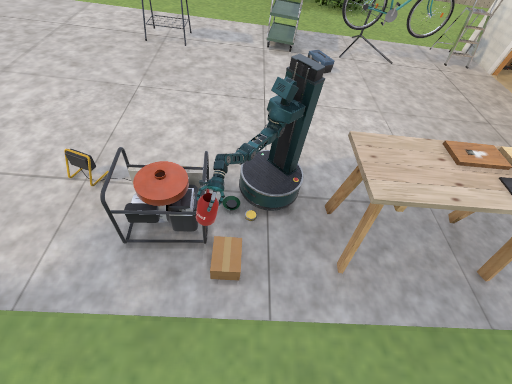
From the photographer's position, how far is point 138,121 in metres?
2.836

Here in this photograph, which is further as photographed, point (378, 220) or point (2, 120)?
point (2, 120)

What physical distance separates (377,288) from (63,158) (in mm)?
2817

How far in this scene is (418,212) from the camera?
96.86 inches

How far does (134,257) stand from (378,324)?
1.721 meters

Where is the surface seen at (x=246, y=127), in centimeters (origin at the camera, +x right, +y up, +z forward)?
(-10.6, 71.8, 298.2)

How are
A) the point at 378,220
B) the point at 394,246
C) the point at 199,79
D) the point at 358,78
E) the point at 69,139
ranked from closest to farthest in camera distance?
the point at 394,246 < the point at 378,220 < the point at 69,139 < the point at 199,79 < the point at 358,78

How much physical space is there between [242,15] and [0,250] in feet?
17.745

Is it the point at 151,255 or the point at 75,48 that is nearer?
the point at 151,255

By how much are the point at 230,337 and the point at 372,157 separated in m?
1.373

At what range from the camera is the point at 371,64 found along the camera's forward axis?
4471 millimetres

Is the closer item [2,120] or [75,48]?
[2,120]

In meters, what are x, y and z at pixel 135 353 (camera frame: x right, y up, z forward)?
(-0.686, -0.919, 1.525)

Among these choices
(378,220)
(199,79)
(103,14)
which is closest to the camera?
(378,220)

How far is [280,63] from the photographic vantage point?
410.5 cm

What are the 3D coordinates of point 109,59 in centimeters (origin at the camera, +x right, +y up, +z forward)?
(-196.5, 177.7, 359.4)

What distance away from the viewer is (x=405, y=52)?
5.000 metres

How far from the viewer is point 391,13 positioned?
4115 mm

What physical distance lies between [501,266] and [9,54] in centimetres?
559.0

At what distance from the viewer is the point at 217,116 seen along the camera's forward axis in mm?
3052

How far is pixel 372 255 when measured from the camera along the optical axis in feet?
6.929

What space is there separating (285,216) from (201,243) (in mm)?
726

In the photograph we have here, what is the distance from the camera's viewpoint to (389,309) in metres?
1.851
